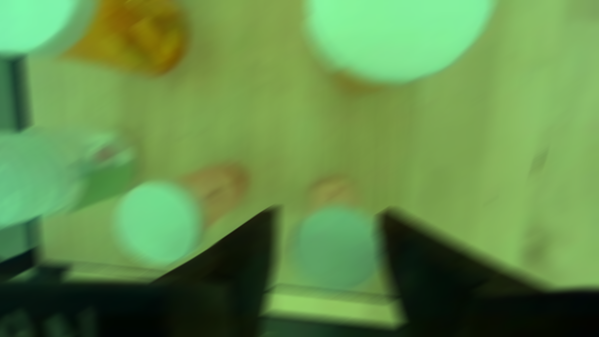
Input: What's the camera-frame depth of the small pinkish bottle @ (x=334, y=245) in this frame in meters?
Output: Close to 0.081 m.
